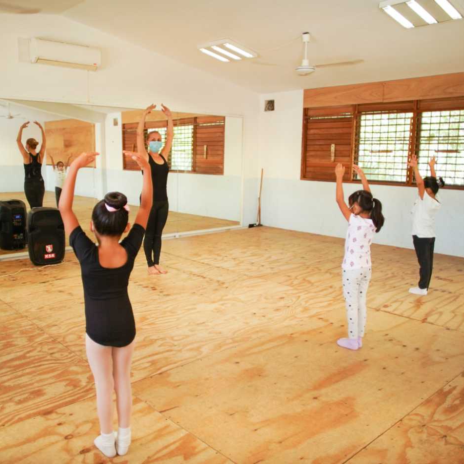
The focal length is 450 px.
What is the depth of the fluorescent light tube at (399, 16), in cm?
512.5
